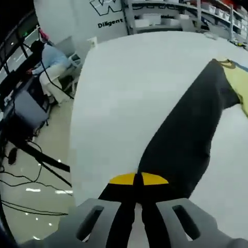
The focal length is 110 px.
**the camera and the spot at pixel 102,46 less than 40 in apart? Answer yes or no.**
yes

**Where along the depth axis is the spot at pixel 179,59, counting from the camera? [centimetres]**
29.1

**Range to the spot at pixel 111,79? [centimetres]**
28.9

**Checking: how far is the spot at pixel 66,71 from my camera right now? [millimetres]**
1395

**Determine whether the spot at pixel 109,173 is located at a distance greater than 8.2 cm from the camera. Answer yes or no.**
yes

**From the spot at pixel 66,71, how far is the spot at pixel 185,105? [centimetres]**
177.3

